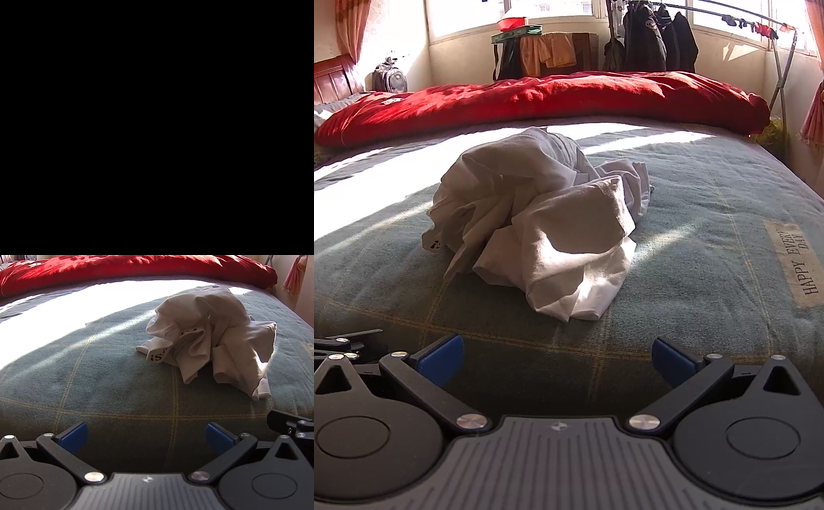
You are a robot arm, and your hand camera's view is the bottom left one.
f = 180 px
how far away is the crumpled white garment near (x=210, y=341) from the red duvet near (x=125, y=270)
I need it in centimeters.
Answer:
68.7cm
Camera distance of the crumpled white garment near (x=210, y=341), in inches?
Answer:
9.7in
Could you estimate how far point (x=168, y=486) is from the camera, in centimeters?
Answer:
5.4cm
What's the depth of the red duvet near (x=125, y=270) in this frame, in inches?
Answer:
28.1in
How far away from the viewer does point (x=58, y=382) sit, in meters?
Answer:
0.257m
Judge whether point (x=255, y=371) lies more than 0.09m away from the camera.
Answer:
Yes
